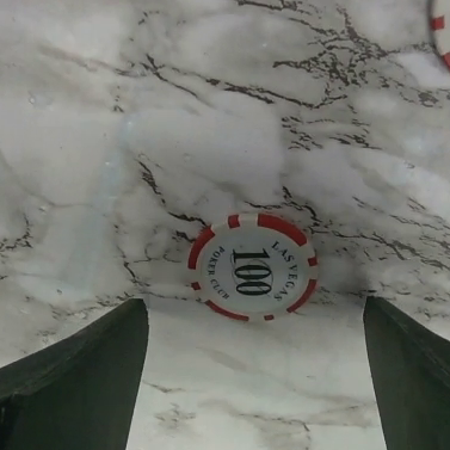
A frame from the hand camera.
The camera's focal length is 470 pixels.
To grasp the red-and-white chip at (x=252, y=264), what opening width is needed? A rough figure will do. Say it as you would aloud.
four centimetres

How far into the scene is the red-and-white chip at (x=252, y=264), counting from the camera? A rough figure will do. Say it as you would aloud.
fifteen centimetres

